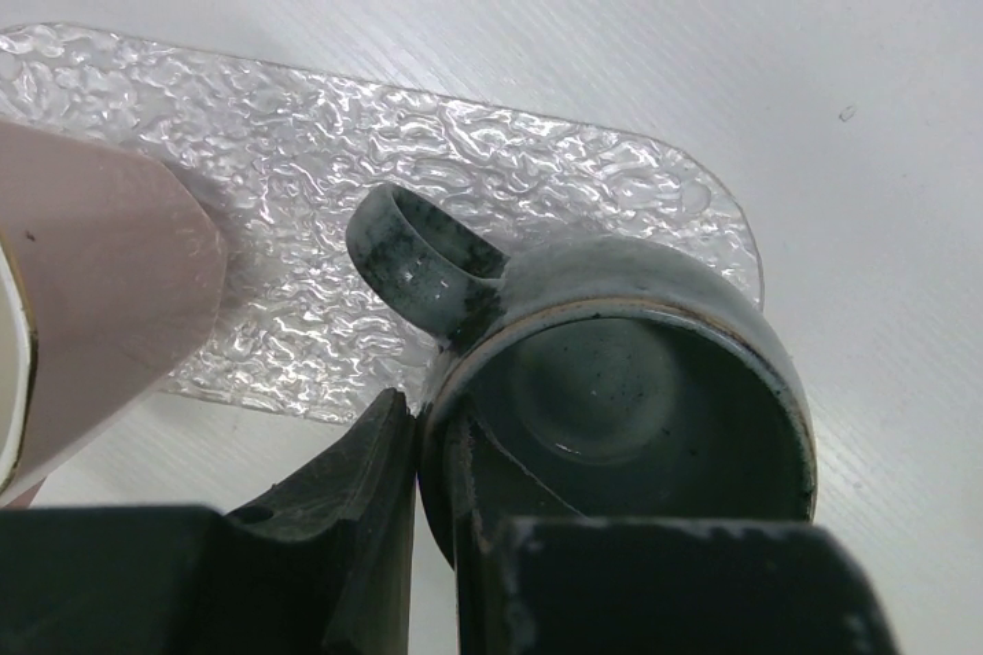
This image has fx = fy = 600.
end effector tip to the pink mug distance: 87 mm
